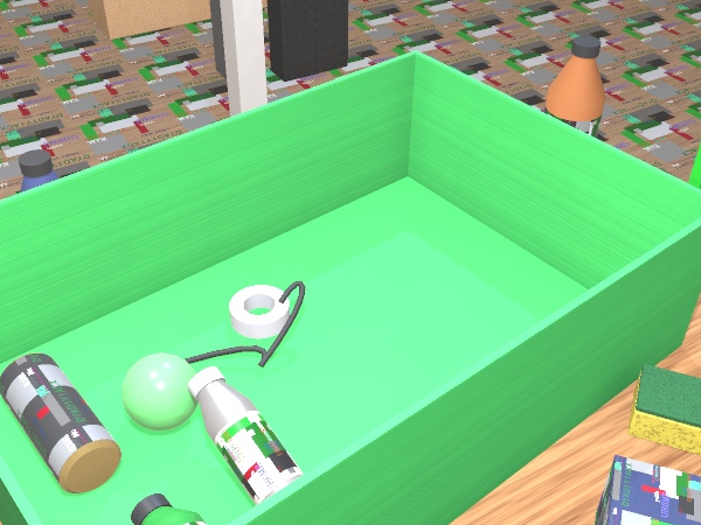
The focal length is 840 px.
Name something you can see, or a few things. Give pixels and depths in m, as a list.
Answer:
- bottle (243, 436): 0.659 m
- ball (159, 392): 0.696 m

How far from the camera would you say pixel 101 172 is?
0.76 meters

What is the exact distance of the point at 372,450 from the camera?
1.727 feet

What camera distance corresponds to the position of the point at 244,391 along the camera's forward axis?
2.540ft

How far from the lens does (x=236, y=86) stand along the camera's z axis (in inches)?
108.82

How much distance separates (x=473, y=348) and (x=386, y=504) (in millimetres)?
275

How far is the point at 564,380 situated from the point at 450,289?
0.762 feet

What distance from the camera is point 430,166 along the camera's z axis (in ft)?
3.34

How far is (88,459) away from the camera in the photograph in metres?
0.66

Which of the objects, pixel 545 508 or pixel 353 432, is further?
pixel 353 432

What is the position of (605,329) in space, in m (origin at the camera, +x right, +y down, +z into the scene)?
(0.207, 0.054, 0.680)

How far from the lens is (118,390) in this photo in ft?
2.54

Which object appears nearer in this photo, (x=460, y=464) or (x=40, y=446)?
(x=460, y=464)

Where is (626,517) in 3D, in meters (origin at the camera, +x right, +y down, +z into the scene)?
(0.194, 0.179, 0.589)

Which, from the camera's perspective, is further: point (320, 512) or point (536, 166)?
point (536, 166)

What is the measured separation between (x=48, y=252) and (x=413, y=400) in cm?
36.2

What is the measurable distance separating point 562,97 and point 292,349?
16.31 inches

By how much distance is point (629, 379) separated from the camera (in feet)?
2.56
